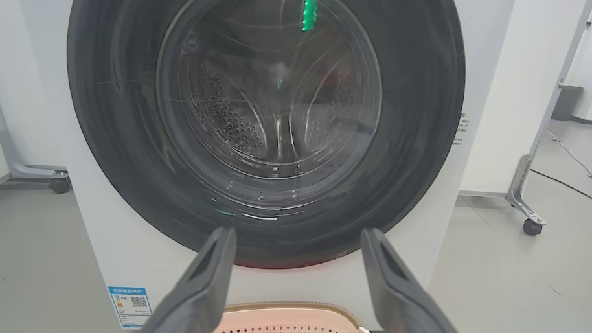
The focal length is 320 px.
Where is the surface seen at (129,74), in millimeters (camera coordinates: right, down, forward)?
(-199, -109, 398)

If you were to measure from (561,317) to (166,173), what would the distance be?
2.942 ft

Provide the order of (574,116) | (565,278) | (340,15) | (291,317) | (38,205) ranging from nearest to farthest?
(340,15) → (291,317) → (565,278) → (38,205) → (574,116)

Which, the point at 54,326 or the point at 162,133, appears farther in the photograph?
the point at 54,326

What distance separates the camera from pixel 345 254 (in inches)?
18.03

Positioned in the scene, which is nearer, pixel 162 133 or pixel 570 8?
pixel 162 133

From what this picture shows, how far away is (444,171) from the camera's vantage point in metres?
0.452

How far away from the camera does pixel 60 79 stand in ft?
1.313

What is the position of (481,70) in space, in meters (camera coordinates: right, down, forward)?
(0.231, -0.119, 0.401)

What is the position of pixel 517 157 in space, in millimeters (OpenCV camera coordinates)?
(758, -32, 1063)

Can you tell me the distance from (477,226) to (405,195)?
0.802 m

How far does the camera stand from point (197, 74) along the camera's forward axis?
1.432 ft

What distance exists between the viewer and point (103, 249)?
19.62 inches

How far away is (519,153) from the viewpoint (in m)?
1.057

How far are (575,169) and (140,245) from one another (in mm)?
2088

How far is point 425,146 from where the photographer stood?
0.398 metres

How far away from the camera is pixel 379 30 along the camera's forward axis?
0.371 metres

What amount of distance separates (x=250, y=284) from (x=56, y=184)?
954 millimetres

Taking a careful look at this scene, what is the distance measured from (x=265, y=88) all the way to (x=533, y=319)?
0.772 m

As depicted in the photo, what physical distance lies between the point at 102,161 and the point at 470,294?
0.816 metres

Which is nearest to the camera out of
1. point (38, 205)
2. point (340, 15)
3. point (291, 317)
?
point (340, 15)

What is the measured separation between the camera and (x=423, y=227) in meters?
0.486

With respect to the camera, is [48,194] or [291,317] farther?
[48,194]
